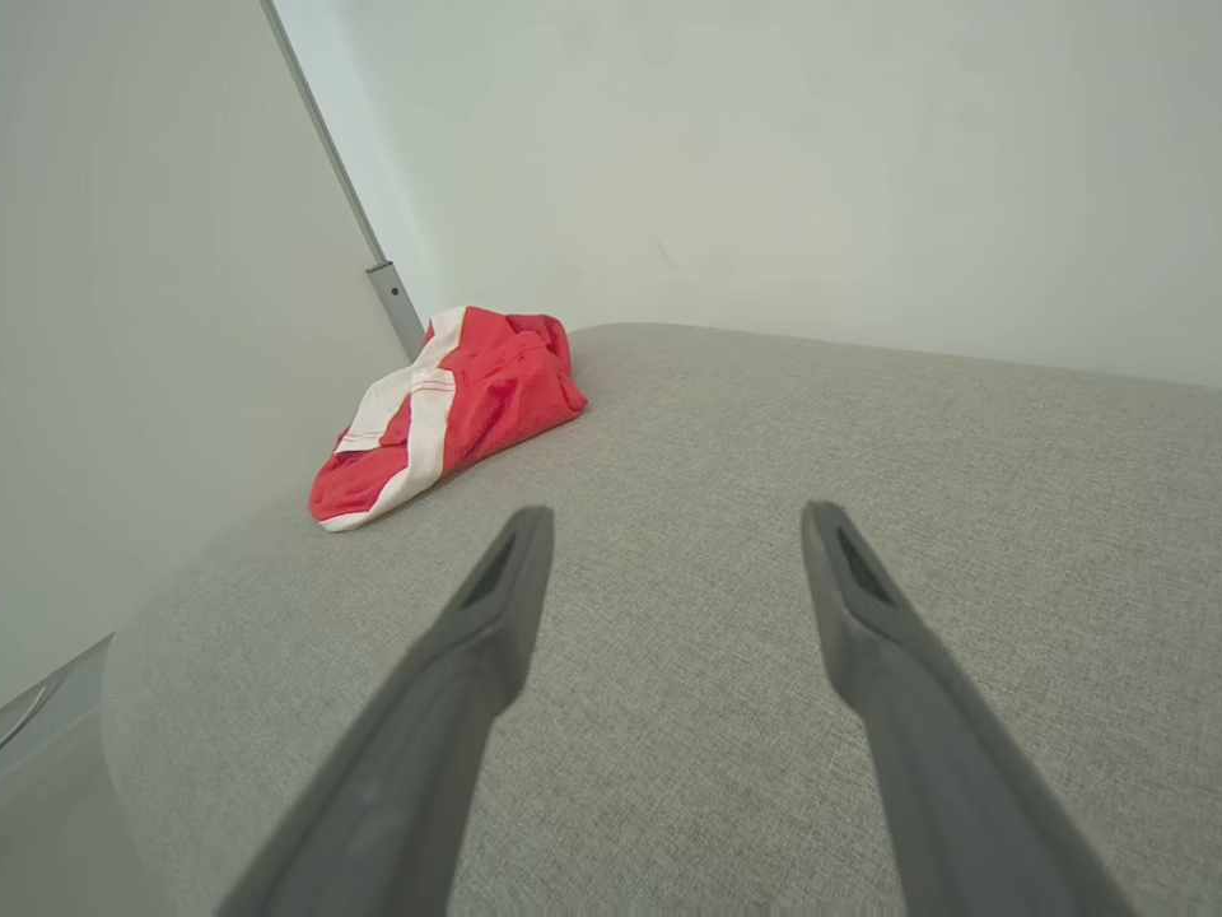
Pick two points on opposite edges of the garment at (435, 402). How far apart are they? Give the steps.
Real size ≈ 19.3 cm
Edges: (331, 455), (566, 336)
Size in pixels = √((566 - 331)² + (455 - 336)²) = 263 px
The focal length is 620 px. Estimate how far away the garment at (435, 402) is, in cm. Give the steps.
Depth = focal length · real size / size in pixels = 620 · 19.3 / 263 = 45.5 cm
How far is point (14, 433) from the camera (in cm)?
72.9
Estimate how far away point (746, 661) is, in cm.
22.9
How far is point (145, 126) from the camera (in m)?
0.760
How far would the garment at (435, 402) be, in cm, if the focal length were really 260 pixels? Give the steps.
Depth = focal length · real size / size in pixels = 260 · 19.3 / 263 = 19.1 cm
